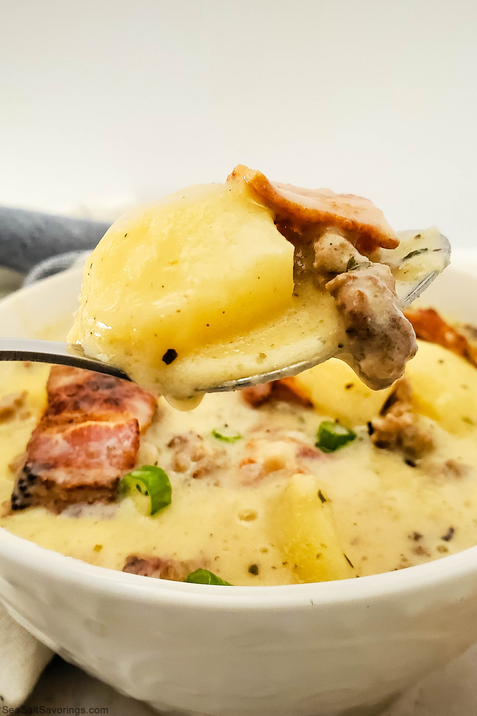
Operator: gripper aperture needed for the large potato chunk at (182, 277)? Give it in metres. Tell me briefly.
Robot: 0.022 meters wide.
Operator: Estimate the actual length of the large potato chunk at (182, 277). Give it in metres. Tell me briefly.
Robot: 0.034 meters.
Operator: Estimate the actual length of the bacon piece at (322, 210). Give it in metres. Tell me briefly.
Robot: I make the bacon piece at (322, 210) about 0.028 meters.
